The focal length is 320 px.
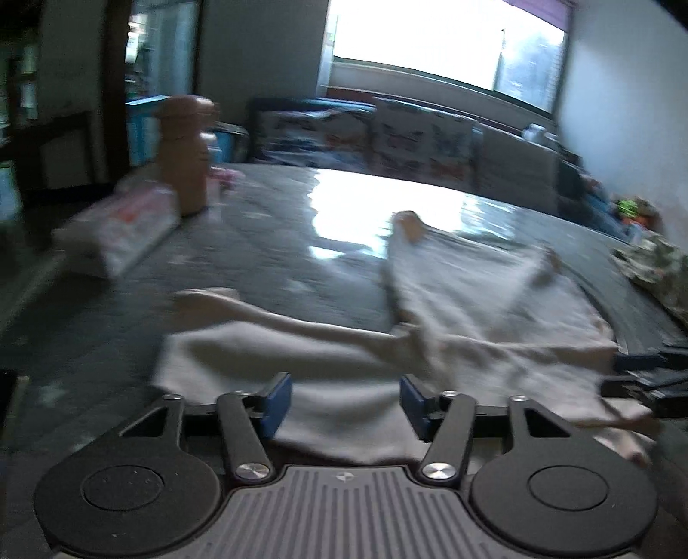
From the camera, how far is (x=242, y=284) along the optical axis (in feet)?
0.879

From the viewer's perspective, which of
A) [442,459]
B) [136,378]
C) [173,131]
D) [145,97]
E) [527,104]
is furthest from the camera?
[145,97]

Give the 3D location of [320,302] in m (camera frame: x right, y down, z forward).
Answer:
(-0.022, 0.001, 0.264)

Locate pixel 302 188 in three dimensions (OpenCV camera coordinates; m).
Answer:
(-0.067, -0.173, 0.466)

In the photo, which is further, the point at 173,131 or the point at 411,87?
the point at 411,87

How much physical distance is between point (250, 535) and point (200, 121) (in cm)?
40.0

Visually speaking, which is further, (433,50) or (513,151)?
(433,50)

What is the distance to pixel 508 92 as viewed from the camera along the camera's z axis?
6.891 ft

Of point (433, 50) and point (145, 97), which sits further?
point (145, 97)

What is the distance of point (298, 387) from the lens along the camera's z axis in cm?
18.9

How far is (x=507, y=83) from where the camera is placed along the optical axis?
6.722 ft

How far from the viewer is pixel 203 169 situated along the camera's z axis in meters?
0.340

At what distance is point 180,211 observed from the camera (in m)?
0.348

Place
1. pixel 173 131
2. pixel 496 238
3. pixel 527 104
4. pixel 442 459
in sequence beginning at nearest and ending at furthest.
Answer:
pixel 442 459, pixel 173 131, pixel 496 238, pixel 527 104

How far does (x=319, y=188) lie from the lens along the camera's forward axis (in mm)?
471

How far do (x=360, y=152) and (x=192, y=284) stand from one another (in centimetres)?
158.9

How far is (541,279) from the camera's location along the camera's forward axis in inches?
13.54

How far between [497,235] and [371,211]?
196 mm

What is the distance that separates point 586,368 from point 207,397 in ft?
1.032

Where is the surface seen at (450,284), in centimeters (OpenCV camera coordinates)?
(10.4, -1.7, 30.5)

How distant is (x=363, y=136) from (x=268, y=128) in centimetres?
52.6

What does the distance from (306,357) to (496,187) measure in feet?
6.145

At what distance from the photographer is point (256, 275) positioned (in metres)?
0.281
